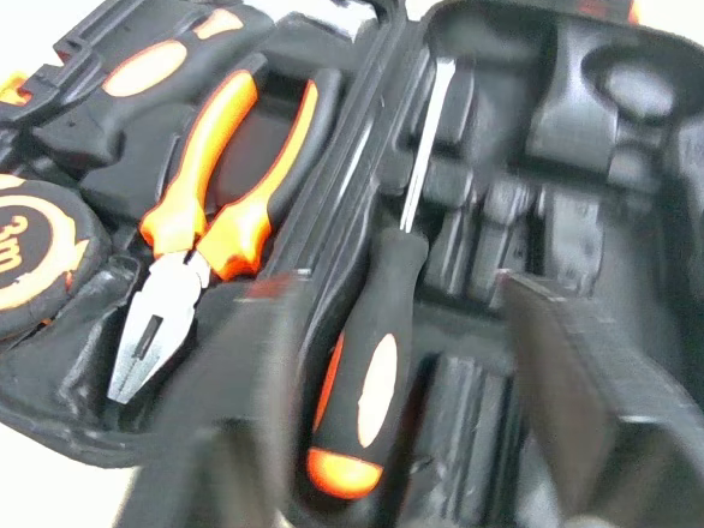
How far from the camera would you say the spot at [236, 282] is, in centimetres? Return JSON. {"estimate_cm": 15.9}
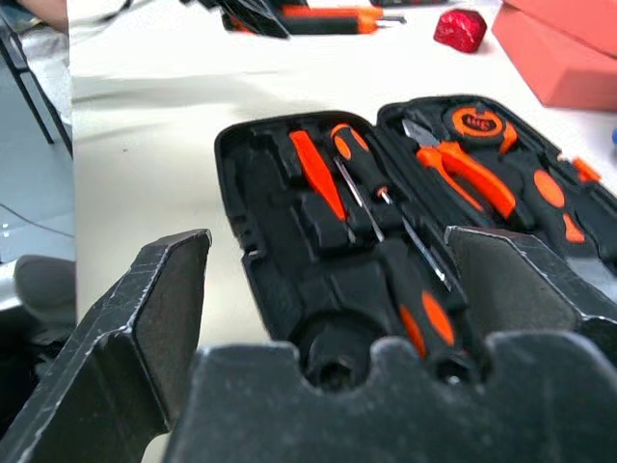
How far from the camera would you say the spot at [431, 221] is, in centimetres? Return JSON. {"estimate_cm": 27.2}
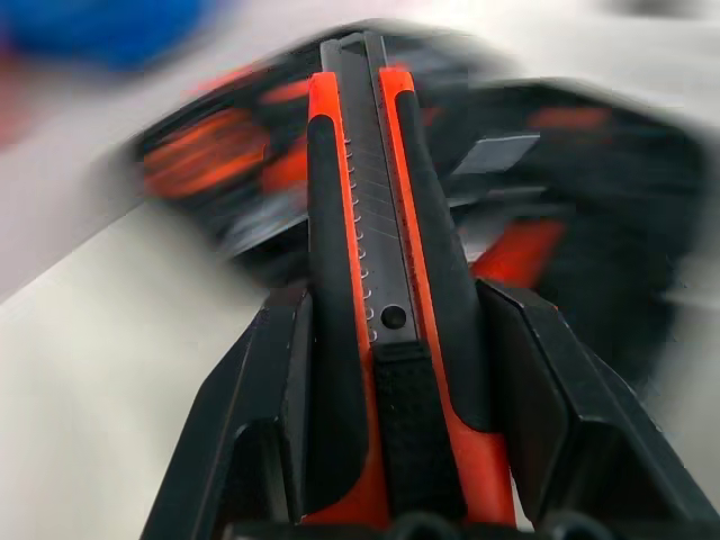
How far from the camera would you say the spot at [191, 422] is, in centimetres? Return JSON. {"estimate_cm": 6.0}
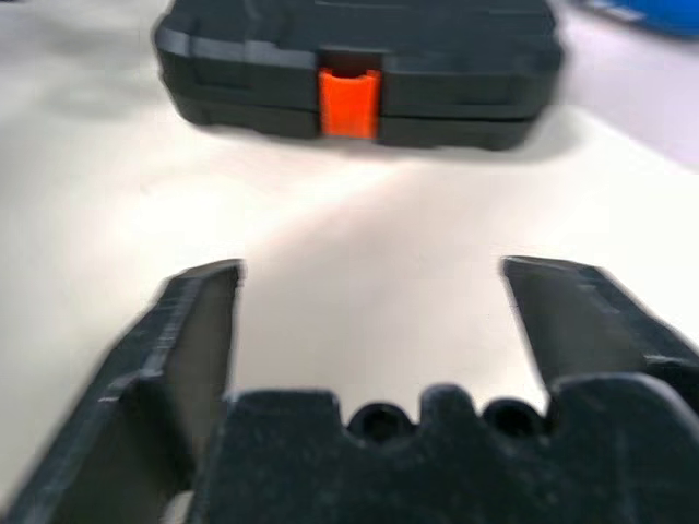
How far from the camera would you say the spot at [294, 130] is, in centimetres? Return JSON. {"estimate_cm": 25.2}
